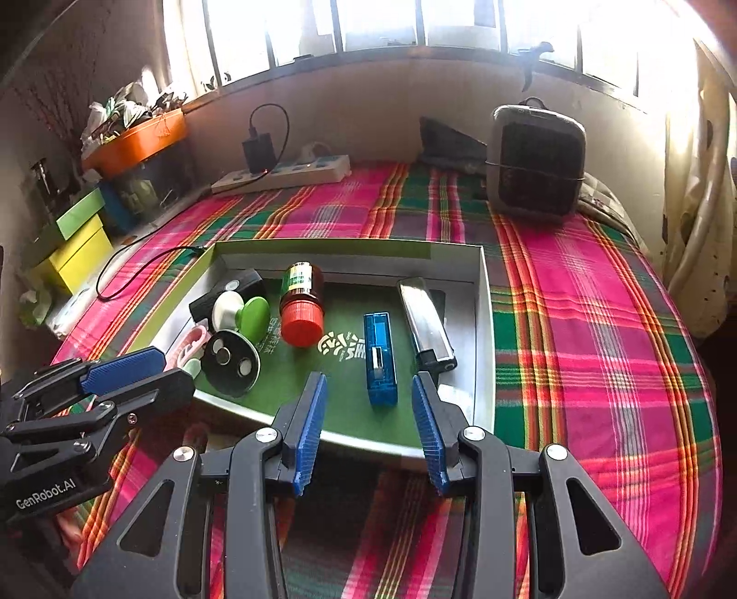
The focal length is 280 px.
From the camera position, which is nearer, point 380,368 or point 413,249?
point 380,368

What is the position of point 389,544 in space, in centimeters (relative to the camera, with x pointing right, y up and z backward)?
(1.1, -11.2, -10.0)

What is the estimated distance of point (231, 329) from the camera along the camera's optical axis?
0.598 ft

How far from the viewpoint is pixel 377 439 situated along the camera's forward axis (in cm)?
14.0

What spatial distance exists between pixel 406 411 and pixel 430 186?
0.32 metres

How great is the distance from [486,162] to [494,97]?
192 millimetres

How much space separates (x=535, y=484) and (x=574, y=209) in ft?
1.05

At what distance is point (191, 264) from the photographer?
0.951 feet

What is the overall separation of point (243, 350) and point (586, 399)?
0.22 meters

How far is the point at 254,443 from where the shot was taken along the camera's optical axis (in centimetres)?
7.3

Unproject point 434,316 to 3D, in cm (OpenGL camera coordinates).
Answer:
(4.4, -0.5, -18.0)

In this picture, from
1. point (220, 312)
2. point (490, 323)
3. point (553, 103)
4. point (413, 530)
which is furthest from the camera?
point (553, 103)

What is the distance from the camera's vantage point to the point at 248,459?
0.216ft

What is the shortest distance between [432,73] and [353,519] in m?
0.54

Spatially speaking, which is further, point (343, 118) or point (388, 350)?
point (343, 118)

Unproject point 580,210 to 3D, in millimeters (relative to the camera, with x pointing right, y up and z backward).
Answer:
(301, 139, -298)

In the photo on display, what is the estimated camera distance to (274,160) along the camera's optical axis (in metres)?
0.44

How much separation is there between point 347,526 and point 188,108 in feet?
2.48

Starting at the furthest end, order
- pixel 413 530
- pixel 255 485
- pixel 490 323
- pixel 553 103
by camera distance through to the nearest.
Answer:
pixel 553 103
pixel 490 323
pixel 413 530
pixel 255 485

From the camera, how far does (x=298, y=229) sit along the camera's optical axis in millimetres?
305

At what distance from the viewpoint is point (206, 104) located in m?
0.42

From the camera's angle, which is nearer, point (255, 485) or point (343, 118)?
point (255, 485)

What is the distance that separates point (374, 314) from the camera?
0.563 ft
